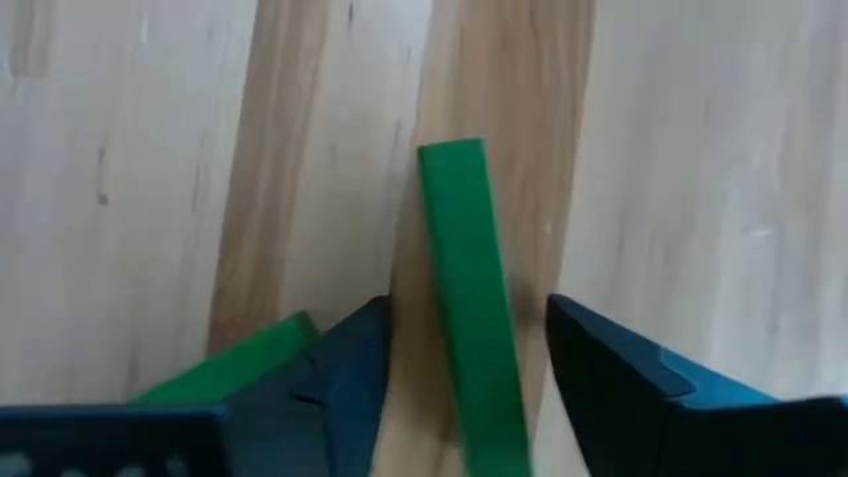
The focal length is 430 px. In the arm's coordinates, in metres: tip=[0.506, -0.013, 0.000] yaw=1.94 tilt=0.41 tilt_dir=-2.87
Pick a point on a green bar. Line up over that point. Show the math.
Green bar: pixel (463, 265)
Where the gripper would land: (474, 313)
Offset right in the image ≈ -0.004 m
Offset up in the image ≈ 0.012 m
Image right, in the arm's axes = (cos(yaw), sin(yaw)) = (cos(1.94), sin(1.94)) = (-0.361, 0.933)
Image up, in the arm's axes = (-sin(yaw), cos(yaw)) = (-0.933, -0.361)
Move = offset right × image right + offset up × image up = -0.004 × (-0.361, 0.933) + 0.012 × (-0.933, -0.361) = (-0.010, -0.008) m
Goal = tip + move = (0.506, -0.013) + (-0.010, -0.008) = (0.496, -0.021) m
Length of the move = √((-0.010)² + (-0.008)²) = 0.013 m
Lined up to begin with (within 0.02 m)? 0.013 < 0.02, so yes
